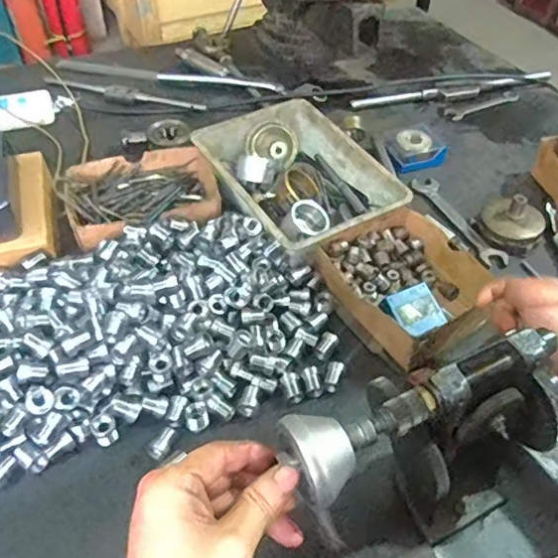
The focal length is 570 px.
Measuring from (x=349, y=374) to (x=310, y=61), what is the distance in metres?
0.644

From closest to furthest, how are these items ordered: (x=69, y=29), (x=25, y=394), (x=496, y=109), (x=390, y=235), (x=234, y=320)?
(x=25, y=394), (x=234, y=320), (x=390, y=235), (x=496, y=109), (x=69, y=29)

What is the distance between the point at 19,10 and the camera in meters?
2.084

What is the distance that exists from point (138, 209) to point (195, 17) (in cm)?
173.7

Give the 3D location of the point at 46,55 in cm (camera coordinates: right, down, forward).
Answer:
(-89.2, -86.0, 218.1)

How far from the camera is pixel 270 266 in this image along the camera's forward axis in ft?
2.015

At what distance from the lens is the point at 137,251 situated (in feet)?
1.997

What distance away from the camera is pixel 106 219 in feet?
2.196

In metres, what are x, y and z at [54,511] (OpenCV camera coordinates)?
(-0.180, 0.186, 0.474)

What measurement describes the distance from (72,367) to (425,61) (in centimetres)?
84.2

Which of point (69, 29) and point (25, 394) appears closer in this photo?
point (25, 394)

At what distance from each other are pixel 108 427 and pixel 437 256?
1.263 feet

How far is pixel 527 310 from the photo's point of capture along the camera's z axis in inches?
18.10

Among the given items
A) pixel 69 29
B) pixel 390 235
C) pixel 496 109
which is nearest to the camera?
pixel 390 235

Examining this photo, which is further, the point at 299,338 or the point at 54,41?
the point at 54,41

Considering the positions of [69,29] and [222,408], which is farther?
[69,29]

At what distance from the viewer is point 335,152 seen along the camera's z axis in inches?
29.03

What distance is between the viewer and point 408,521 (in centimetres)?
45.6

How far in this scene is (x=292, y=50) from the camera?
98.9cm

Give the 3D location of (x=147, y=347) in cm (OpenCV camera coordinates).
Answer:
(-12.1, 6.2, 53.4)

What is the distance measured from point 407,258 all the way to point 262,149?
0.261 metres

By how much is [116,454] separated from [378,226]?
0.369 metres

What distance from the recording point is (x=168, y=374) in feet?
1.738
